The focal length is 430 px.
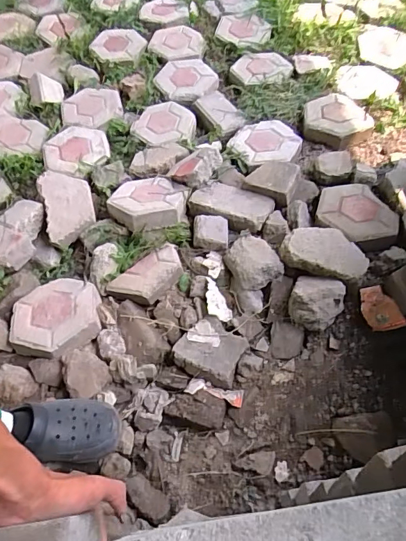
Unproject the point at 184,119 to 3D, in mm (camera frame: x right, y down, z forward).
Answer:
(-57, -462, 1315)

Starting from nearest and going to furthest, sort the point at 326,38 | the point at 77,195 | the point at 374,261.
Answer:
1. the point at 374,261
2. the point at 77,195
3. the point at 326,38

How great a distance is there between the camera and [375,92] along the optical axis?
133.5cm

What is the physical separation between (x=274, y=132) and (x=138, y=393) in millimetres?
818

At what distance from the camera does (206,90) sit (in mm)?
1433

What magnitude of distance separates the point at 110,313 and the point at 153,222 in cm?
25.3

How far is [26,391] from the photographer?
906mm

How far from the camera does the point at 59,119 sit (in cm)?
136.5

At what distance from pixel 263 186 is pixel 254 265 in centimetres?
23.7

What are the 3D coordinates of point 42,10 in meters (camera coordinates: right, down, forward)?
(-0.624, -1.013, 1.666)

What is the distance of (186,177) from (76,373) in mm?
571

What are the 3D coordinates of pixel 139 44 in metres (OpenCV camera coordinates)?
(-0.223, -0.794, 1.503)

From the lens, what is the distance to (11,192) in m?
1.225

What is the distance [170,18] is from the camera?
1.631m

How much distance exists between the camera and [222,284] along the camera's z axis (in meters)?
1.038

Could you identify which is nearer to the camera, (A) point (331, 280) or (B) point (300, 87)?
(A) point (331, 280)

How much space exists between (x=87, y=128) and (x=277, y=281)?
780mm

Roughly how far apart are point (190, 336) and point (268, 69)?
1.022m

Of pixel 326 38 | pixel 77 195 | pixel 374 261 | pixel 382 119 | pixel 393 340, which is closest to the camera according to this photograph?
pixel 393 340

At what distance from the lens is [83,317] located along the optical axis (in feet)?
3.117

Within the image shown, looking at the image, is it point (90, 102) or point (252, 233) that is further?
point (90, 102)

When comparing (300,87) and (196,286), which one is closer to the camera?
(196,286)

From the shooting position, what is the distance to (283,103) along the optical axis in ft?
4.450
